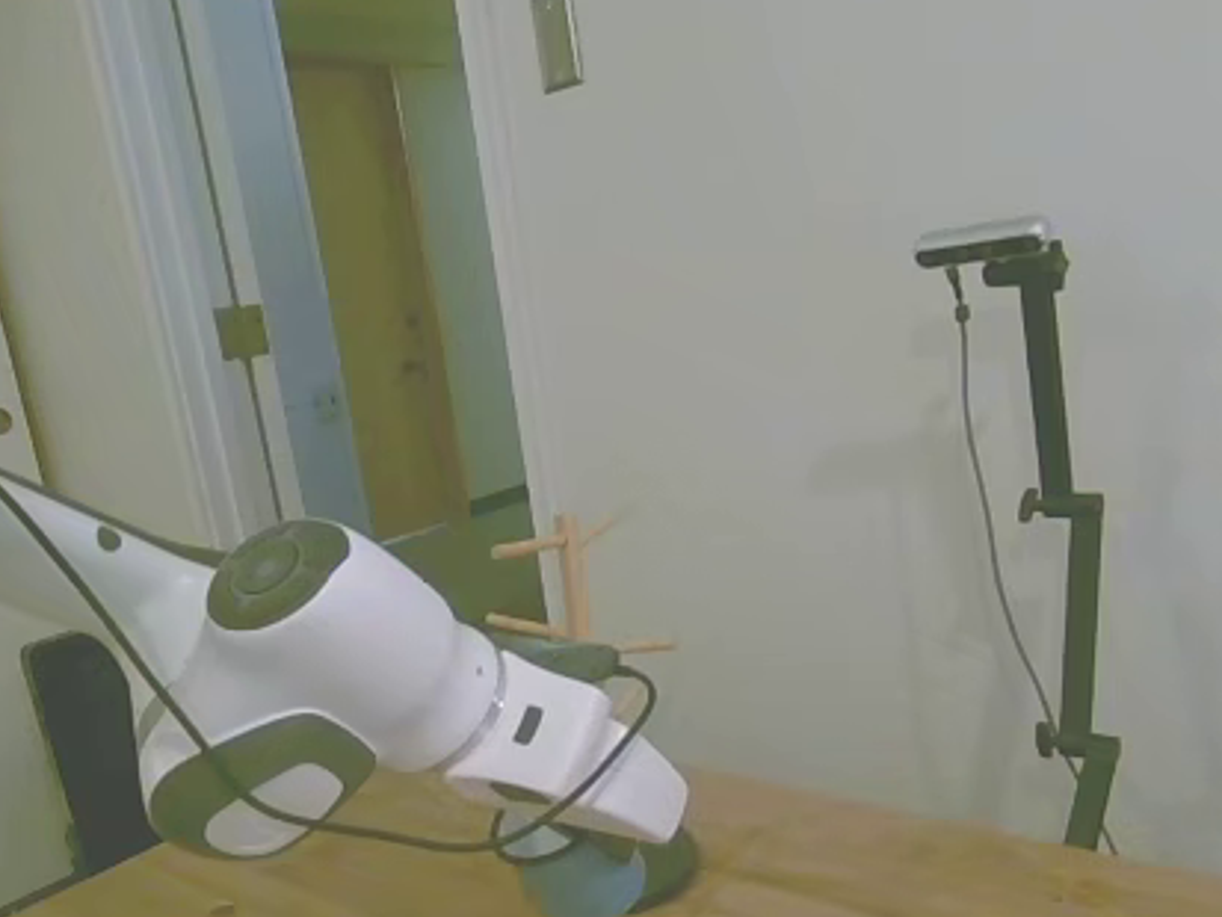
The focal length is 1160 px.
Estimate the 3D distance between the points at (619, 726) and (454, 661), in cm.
9.8
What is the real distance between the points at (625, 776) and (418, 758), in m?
0.11
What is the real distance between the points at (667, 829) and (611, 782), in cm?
5.1
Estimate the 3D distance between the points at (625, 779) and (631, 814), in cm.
1.9
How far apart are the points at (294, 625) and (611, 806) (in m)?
0.19
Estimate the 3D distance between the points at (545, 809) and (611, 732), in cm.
9.2
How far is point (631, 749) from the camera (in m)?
0.61
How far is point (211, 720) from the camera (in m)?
0.54
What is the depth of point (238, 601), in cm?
52.7
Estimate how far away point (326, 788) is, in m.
0.56
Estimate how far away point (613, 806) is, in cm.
60.5
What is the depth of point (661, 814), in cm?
62.9
